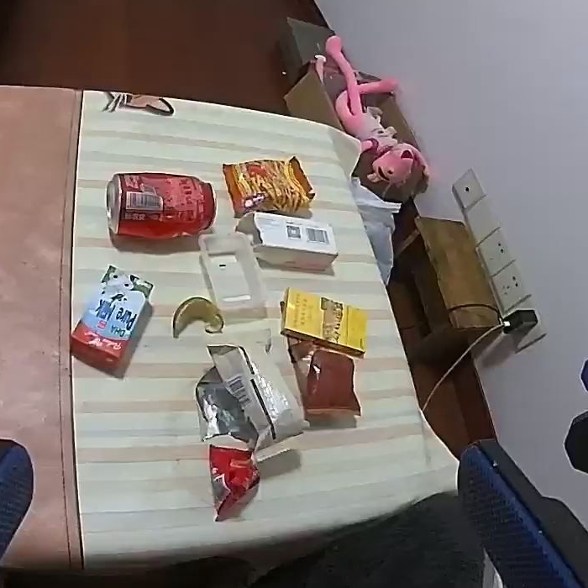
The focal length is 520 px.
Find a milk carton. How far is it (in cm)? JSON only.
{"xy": [112, 320], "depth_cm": 46.3}
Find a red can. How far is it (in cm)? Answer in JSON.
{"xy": [162, 204], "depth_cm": 52.0}
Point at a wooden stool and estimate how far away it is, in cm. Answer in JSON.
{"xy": [459, 270], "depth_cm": 106.3}
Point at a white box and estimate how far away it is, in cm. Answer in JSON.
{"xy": [295, 240], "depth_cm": 58.5}
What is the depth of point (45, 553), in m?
0.37
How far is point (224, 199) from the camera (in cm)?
62.8
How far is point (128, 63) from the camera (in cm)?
136.6
